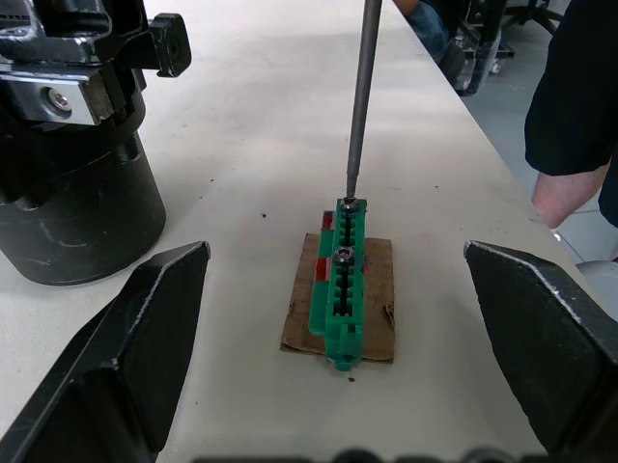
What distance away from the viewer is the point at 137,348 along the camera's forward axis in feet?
0.197

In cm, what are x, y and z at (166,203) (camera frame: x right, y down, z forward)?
(-5.1, -1.0, 13.6)

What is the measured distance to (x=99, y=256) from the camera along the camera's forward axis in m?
0.105

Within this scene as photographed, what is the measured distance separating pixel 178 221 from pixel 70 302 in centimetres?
4.0

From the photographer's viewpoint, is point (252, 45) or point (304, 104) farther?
point (252, 45)

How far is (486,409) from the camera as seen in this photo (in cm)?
8.2

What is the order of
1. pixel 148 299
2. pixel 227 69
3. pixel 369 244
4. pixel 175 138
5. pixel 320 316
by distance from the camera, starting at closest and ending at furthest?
pixel 148 299, pixel 320 316, pixel 369 244, pixel 175 138, pixel 227 69

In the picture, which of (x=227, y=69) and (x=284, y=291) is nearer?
(x=284, y=291)

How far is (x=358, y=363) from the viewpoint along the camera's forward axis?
0.298 feet

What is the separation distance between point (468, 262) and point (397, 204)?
0.132 feet

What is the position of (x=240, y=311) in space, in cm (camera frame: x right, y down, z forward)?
(-1.8, 2.1, 10.3)

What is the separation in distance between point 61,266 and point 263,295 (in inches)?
2.16

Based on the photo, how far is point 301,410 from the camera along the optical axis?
8.4 centimetres

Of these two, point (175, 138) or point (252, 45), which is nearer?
point (175, 138)

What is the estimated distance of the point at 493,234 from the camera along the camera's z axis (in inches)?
4.82

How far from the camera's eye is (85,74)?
69mm

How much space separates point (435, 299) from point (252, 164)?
87 mm

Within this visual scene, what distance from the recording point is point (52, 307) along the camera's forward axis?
0.104 m

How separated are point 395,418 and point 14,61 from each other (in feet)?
0.338

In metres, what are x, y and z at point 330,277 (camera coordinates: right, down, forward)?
(0.005, 0.011, 0.091)

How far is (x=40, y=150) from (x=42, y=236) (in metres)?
0.027

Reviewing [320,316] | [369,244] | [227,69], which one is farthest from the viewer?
[227,69]

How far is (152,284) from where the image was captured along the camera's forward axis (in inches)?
2.73
